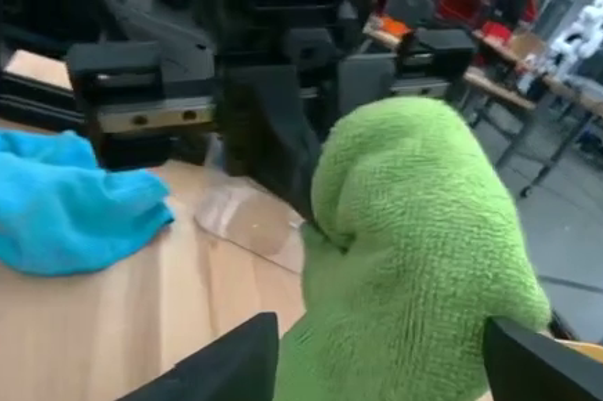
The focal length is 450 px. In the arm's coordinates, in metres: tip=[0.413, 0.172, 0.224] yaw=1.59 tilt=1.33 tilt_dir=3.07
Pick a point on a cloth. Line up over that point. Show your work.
Cloth: pixel (415, 277)
Spot straight below the gripper: (365, 358)
Error right in the image ≈ 0.005 m
Error up in the image ≈ 0.012 m
Image right, in the arm's axes = (cos(yaw), sin(yaw)) = (cos(1.59), sin(1.59)) = (-0.019, 1.000)
Image up, in the arm's axes = (-sin(yaw), cos(yaw)) = (-1.000, -0.019)
Move = error right * image right + error up * image up = 0.005 * (-0.019, 1.000) + 0.012 * (-1.000, -0.019) = (-0.012, 0.005) m
Goal = tip + move = (0.413, 0.172) + (-0.012, 0.005) = (0.401, 0.177) m
Distance to move = sqrt((-0.012)^2 + 0.005^2) = 0.013 m
Lined up before the move (within 0.02 m)? 0.013 < 0.02, so yes
